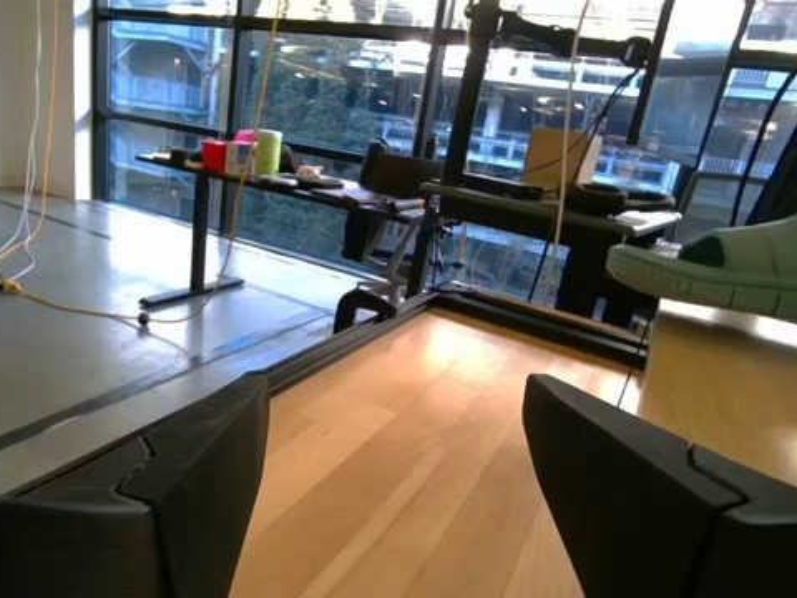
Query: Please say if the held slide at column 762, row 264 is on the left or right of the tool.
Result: Right
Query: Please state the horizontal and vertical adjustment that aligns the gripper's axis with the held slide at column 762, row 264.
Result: Right 27.8 cm, down 4.6 cm
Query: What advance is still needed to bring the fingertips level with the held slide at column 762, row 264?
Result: 26.6 cm
